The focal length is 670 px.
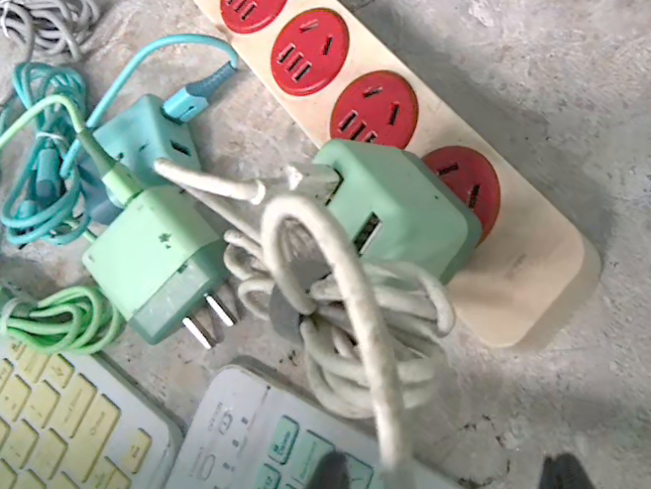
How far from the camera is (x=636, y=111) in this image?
0.759ft

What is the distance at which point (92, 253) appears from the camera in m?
0.292

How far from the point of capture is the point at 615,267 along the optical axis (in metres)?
0.226

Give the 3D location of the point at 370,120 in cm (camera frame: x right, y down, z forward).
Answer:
(1.8, -4.4, 25.1)

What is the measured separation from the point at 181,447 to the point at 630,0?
0.244 m

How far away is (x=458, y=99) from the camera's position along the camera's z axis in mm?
269

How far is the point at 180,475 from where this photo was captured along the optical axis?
0.293m

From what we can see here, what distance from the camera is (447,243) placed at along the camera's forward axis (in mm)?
197

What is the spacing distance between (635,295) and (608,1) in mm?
109

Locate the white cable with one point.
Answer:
(373, 346)

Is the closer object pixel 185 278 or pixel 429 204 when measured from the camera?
pixel 429 204

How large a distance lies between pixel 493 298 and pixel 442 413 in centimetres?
5.1

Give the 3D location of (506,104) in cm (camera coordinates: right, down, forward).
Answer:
(7.4, -5.2, 25.7)

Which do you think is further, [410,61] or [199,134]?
[199,134]

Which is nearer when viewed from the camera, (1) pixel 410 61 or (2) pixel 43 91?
(1) pixel 410 61

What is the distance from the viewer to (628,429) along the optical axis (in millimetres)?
216

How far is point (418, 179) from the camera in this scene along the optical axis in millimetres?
207

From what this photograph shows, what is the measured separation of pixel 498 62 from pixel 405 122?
0.177 ft
